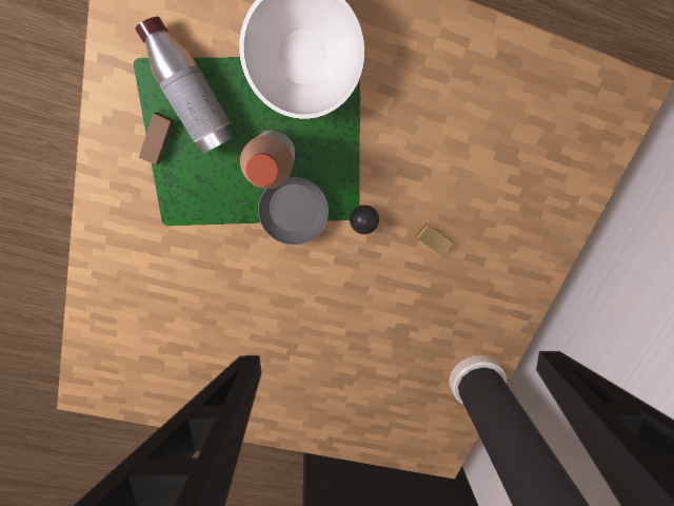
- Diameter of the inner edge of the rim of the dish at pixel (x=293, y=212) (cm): 9.0 cm
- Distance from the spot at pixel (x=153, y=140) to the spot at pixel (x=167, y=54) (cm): 10.4 cm
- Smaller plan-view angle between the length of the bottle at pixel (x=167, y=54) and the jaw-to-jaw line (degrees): 66°
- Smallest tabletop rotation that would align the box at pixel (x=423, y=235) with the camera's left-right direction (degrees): 35°
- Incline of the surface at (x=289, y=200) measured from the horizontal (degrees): 0°
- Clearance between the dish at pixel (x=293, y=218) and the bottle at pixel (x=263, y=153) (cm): 0.5 cm
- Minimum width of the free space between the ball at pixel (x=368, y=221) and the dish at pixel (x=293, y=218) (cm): 2.9 cm
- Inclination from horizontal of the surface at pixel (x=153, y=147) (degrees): 0°
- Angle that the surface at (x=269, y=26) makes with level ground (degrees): 53°
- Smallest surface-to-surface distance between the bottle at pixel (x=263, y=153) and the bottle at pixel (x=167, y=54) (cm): 1.9 cm
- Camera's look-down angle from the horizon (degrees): 68°
